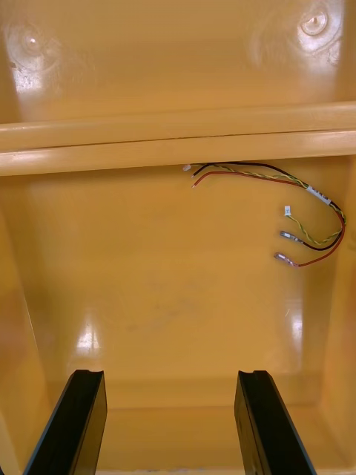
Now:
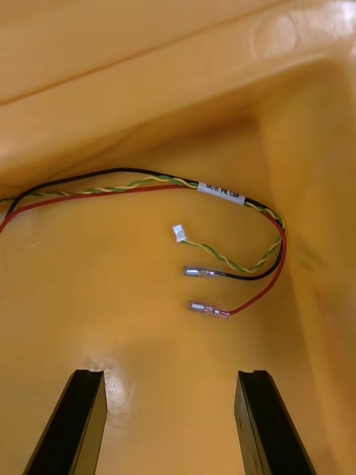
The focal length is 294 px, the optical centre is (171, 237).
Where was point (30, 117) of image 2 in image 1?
[288, 143]
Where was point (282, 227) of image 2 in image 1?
[345, 223]
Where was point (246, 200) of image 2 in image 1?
[331, 202]
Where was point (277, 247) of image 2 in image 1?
[337, 234]
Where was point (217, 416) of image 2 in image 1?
[265, 330]
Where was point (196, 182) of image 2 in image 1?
[307, 185]
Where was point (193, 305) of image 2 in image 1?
[279, 255]
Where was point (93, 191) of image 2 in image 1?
[250, 173]
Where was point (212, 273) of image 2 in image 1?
[296, 239]
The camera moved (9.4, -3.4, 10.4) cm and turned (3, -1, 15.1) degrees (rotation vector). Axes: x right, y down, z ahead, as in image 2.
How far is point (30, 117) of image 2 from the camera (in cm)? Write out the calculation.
Same point in image 1: (288, 143)
Lens distortion: small
Without the rotation = (288, 143) rotated by (-3, 1, -15.1) degrees = (265, 132)
Disparity in x = 265 - 30 = 235 px
Pixels from centre = 265 - 171 = 94 px
Depth = (focal length · move right - pixels from centre · move ahead) / disparity = (294 · 9.4 - 94 · 10.4) / 235 = (2763.6 - 977.6) / 235 = 1786 / 235 = 7.6 cm
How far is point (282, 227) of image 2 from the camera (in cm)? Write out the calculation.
Same point in image 1: (345, 223)
Lens distortion: small
Without the rotation = (345, 223) rotated by (-3, 1, -15.1) degrees = (343, 192)
Disparity in x = 343 - 282 = 61 px
Pixels from centre = 343 - 171 = 172 px
Depth = (focal length · move right - pixels from centre · move ahead) / disparity = (294 · 9.4 - 172 · 10.4) / 61 = (2763.6 - 1788.8) / 61 = 974.8 / 61 = 16.0 cm
